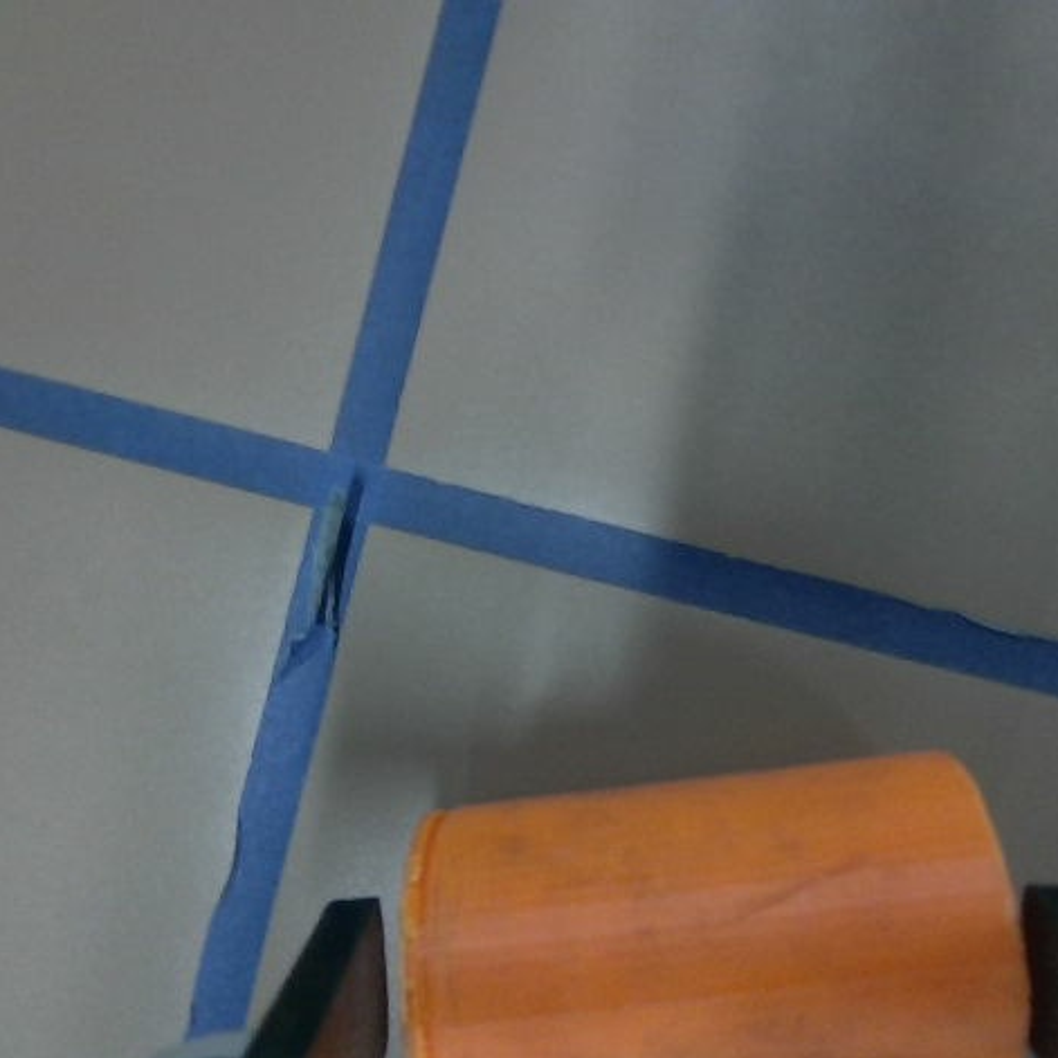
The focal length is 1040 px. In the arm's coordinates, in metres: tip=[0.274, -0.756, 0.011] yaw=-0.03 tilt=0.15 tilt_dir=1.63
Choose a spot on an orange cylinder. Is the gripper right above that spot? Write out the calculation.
Orange cylinder: at (710, 886)
Spot straight below the gripper: (693, 916)
Error right in the picture ≈ 0.002 m
Error up in the picture ≈ 0.011 m
Picture right, in the arm's axes = (cos(yaw), sin(yaw)) = (cos(-0.03), sin(-0.03)) = (1.000, -0.030)
Picture up, in the arm's axes = (-sin(yaw), cos(yaw)) = (0.030, 1.000)
Move = error right · picture right + error up · picture up = 0.002 · (1.000, -0.030) + 0.011 · (0.030, 1.000) = (0.002, 0.011) m
Target = tip + move = (0.274, -0.756) + (0.002, 0.011) = (0.276, -0.745) m
Length of the move = √(0.002² + 0.011²) = 0.011 m
Lined up (within 0.02 m)? 0.011 < 0.02, so yes
